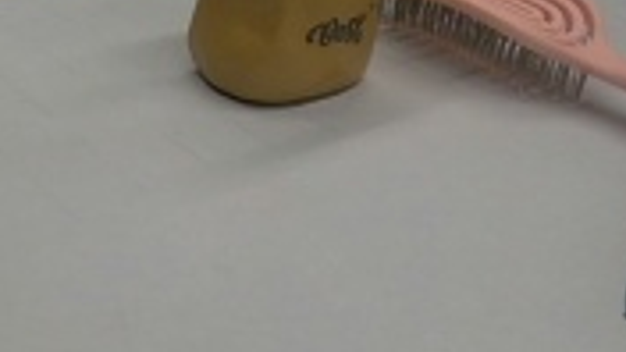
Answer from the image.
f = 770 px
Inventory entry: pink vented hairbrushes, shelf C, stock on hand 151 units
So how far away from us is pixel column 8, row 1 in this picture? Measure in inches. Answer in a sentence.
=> That's 16.4 inches.
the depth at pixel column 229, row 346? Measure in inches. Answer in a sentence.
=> It's roughly 8.1 inches from the lens.
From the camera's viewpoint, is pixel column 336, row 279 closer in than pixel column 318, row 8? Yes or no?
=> yes
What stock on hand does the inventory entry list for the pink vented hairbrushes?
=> The entry lists 151 units on hand.
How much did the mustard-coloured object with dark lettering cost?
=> Can't tell from the photo.
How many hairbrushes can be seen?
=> There is one hairbrush in view.
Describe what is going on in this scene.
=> A mustard-coloured object with dark script lettering stands on a plain pale grey surface, cut off by the top of the photo. A pink hairbrush lies behind it to the right, partly out of view. Most of the surface in front of them is empty.
